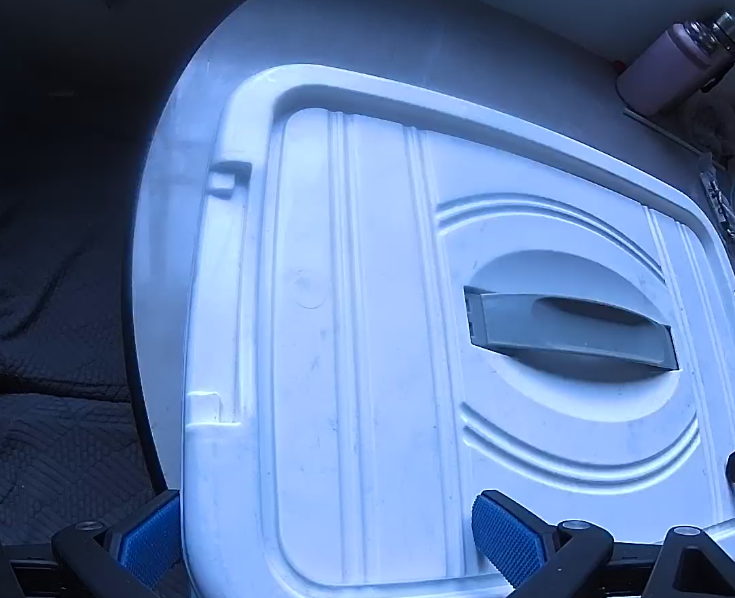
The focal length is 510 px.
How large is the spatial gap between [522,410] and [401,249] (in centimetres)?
7.3

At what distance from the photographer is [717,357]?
23.5cm

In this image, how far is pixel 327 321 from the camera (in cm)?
16.5

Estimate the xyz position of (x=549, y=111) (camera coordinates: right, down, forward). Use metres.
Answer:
(0.233, -0.247, 0.597)

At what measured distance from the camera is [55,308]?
58.4cm

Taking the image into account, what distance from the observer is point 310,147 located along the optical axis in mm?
195

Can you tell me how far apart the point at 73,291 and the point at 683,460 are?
682 millimetres

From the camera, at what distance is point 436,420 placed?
0.163 meters

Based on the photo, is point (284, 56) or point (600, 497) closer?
point (600, 497)

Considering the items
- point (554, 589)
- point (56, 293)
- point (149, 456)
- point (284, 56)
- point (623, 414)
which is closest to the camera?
point (554, 589)

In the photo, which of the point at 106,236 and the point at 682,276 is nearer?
the point at 682,276

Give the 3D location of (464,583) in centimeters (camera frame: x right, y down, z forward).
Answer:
(3.0, 8.3, 13.2)

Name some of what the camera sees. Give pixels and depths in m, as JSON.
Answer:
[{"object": "pale round table", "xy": [181, 131], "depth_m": 0.399}, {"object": "ribbed lid", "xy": [378, 341], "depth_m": 0.168}, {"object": "grey recessed handle", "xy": [567, 330], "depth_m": 0.196}]

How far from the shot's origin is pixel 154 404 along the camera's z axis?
1.006ft

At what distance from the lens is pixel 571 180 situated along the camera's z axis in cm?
24.3

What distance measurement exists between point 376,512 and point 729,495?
0.192 m

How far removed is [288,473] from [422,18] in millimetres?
625

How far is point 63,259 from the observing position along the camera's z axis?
61.4 centimetres
